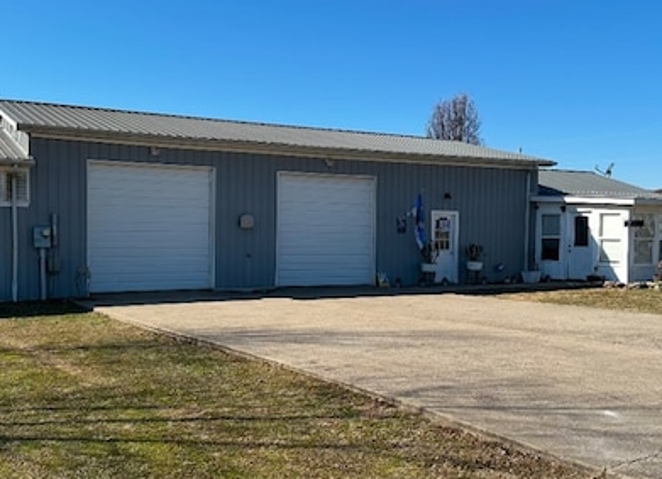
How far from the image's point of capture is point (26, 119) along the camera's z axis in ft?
44.0

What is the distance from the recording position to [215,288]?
1516 cm

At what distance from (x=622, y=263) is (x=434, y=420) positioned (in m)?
15.3

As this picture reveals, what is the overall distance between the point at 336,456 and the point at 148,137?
10.9 metres

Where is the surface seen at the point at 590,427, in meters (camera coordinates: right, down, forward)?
(1.56, 1.14, 4.76)

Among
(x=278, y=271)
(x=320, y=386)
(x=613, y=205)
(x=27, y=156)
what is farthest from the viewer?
(x=613, y=205)

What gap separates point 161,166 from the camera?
14.6m

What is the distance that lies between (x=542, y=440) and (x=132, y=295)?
1062cm

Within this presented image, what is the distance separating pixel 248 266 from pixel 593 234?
9.03 meters

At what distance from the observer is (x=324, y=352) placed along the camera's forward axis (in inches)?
298

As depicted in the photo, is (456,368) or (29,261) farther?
(29,261)

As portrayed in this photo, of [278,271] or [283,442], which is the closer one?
[283,442]

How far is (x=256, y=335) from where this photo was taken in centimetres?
876

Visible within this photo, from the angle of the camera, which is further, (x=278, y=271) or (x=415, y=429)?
(x=278, y=271)

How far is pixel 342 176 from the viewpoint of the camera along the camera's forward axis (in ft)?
55.4

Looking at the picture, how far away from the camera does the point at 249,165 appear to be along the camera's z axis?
51.1ft

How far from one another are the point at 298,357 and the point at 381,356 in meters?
0.82

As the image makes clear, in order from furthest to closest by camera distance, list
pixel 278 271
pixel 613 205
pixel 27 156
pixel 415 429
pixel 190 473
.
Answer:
1. pixel 613 205
2. pixel 278 271
3. pixel 27 156
4. pixel 415 429
5. pixel 190 473

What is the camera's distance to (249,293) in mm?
14649

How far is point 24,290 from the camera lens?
12918 millimetres

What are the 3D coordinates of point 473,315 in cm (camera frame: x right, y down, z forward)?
(208, 112, 1153)

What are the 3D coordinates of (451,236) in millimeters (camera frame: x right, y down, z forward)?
(2823, -71, 18551)

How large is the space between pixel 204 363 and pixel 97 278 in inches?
303
